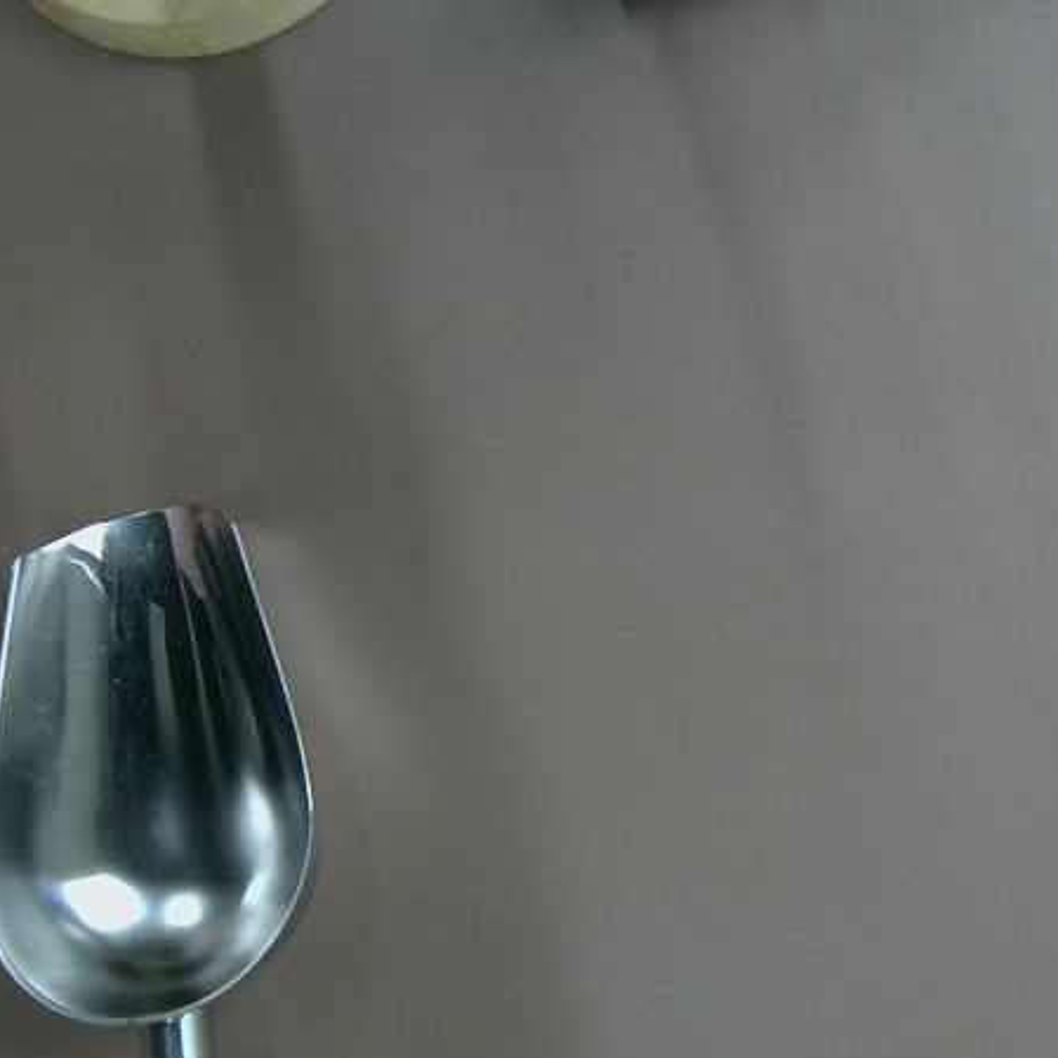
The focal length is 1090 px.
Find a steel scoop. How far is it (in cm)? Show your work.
Location: (147, 790)
Endpoints: (144, 514), (144, 1023)
Size in pixels = 1023 - 514 = 509 px
Real size ≈ 14.5 cm
Distance = focal length * real size / size in pixels = 1090 * 14.5 / 509 = 31.1 cm
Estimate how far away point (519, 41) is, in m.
0.344
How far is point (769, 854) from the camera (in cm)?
32.9
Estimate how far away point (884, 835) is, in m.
0.328
